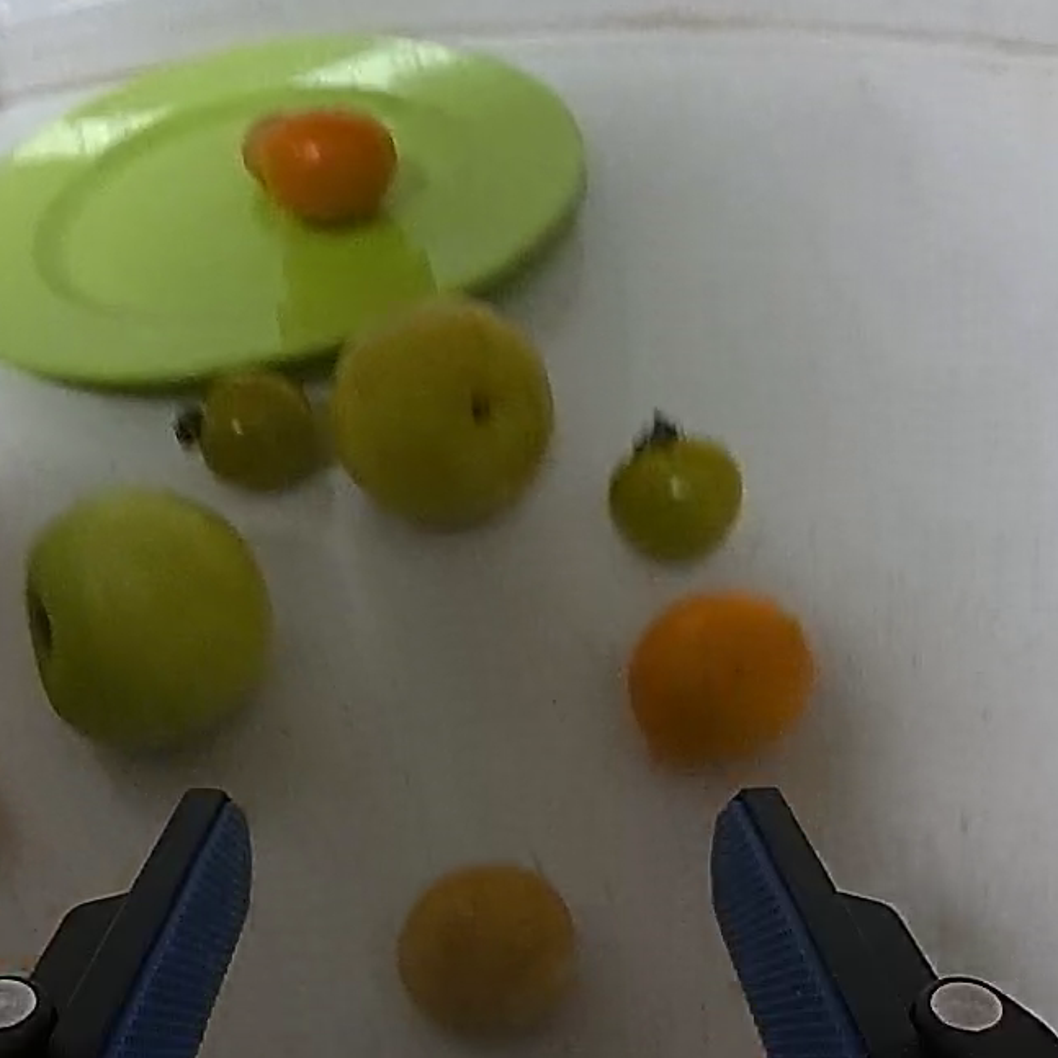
<question>Before I do anything, I need to know how wide the yellow-green fruit at x=443, y=411 is.</question>
<answer>~0.048 m</answer>
<question>For the green plate and the yellow-green fruit at x=443, y=411, whose distance to the camera is larger?</question>
<answer>the green plate</answer>
